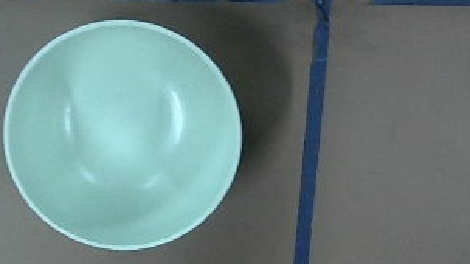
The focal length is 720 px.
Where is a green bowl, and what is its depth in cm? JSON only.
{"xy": [124, 132], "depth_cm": 45.8}
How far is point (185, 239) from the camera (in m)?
0.480
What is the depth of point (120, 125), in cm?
45.7
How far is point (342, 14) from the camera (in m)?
0.436
